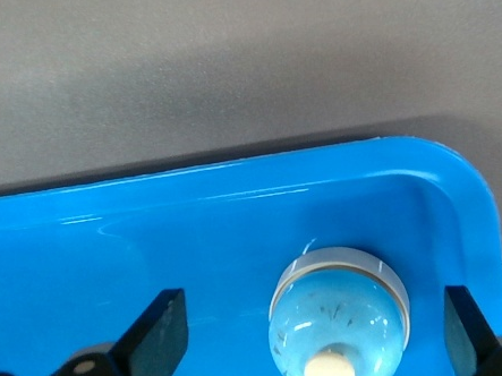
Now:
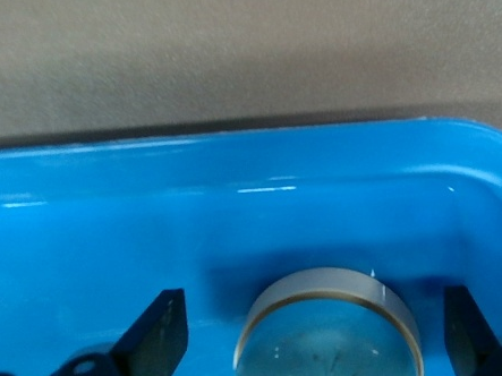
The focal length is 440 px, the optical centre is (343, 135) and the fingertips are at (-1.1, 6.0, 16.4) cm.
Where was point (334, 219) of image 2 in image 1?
[331, 211]
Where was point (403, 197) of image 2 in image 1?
[380, 192]
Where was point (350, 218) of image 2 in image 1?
[342, 209]
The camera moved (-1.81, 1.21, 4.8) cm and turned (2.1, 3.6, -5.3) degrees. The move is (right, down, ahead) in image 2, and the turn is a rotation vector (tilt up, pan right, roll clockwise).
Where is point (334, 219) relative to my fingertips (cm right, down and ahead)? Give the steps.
Same point in image 1: (331, 211)
Lens distortion: small
With the camera's turn undone = (331, 211) rotated by (-2.1, -3.6, 5.3) degrees = (295, 225)
Shift in x = 295 - 334 = -39 px
Pixels from centre = 295 - 343 = -48 px
Depth = (focal length * move right - pixels from centre * move ahead) / shift = (440 * (-1.81) - (-48) * 4.8) / (-39) = (-796.4 - (-230.4)) / (-39) = -566 / (-39) = 14.5 cm
Right of the camera = (x - centre x) * depth / focal length = (334 - 343) * 14.5 / 440 = -0.3 cm
Down from the camera = (y - centre y) * depth / focal length = (219 - 135) * 14.5 / 440 = 2.8 cm
Offset = (right, down, depth) - fingertips = (-0.3, 2.8, 14.5) - (-1.1, 6.0, 16.4) = (0.8, -3.2, -1.9) cm
Between the fingers? no
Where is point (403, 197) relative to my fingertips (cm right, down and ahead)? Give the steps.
Same point in image 1: (380, 192)
Lens distortion: small
With the camera's turn undone = (380, 192) rotated by (-2.1, -3.6, 5.3) degrees = (346, 210)
Shift in x = 346 - 403 = -57 px
Pixels from centre = 346 - 343 = 3 px
Depth = (focal length * move right - pixels from centre * move ahead) / shift = (440 * (-1.81) - 3 * 4.8) / (-57) = (-796.4 - 14.4) / (-57) = -810.8 / (-57) = 14.2 cm
Right of the camera = (x - centre x) * depth / focal length = (403 - 343) * 14.2 / 440 = 1.9 cm
Down from the camera = (y - centre y) * depth / focal length = (197 - 135) * 14.2 / 440 = 2.0 cm
Offset = (right, down, depth) - fingertips = (1.9, 2.0, 14.2) - (-1.1, 6.0, 16.4) = (3.0, -4.0, -2.2) cm
Between the fingers? no
